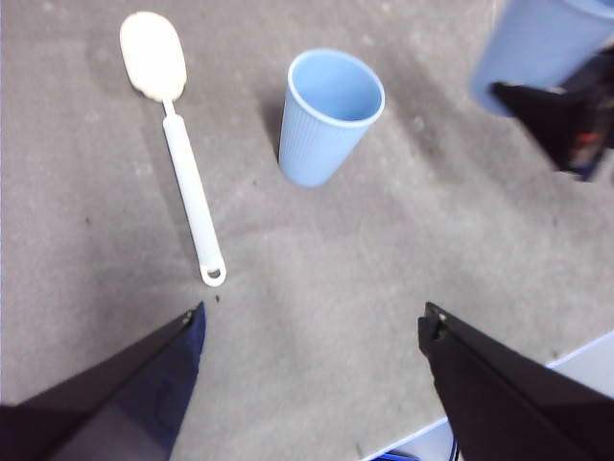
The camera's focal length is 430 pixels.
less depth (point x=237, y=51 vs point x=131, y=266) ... point x=131, y=266
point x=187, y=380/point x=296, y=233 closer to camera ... point x=187, y=380
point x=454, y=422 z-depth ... 4 inches
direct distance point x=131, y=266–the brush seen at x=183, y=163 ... 4 inches
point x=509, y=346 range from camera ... 16 inches
